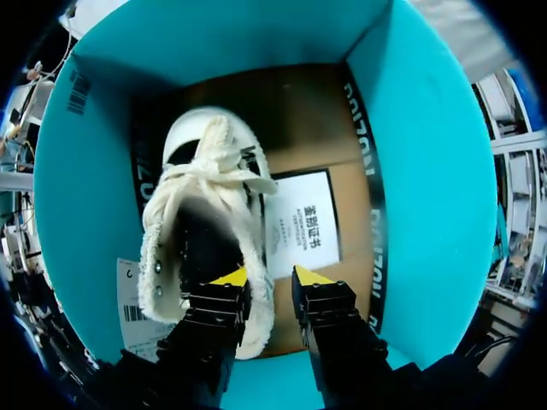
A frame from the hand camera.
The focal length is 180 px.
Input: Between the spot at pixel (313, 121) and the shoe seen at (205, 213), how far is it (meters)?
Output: 0.153
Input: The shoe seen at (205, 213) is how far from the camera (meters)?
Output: 0.114
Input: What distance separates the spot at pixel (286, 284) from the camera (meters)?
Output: 0.192
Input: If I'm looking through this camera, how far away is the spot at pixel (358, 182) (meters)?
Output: 0.192
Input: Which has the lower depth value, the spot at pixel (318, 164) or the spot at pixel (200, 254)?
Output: spot at pixel (200, 254)
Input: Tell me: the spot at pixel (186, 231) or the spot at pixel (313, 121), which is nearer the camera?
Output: spot at pixel (186, 231)
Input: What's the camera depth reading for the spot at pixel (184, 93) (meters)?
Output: 0.177
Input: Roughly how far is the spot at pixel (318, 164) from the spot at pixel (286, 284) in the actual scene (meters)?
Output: 0.139
